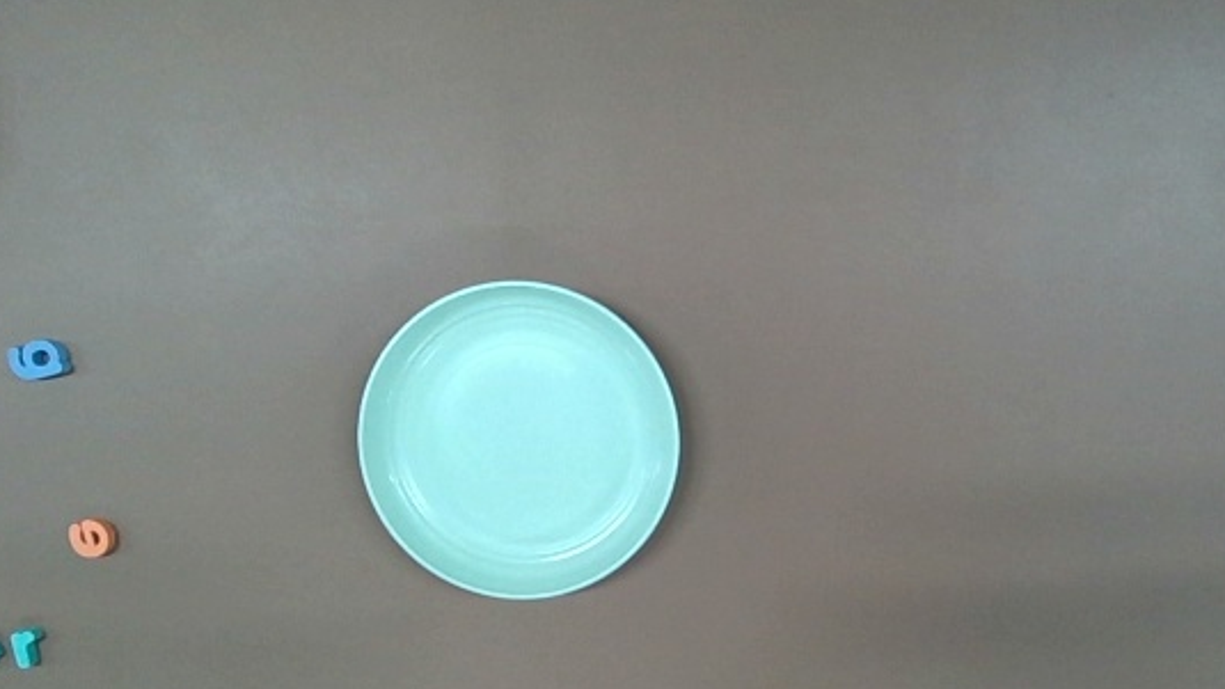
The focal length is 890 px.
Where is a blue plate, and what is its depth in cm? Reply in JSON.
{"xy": [518, 417], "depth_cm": 56.5}
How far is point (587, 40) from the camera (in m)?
0.538
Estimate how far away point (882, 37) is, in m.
0.535
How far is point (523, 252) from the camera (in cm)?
55.6
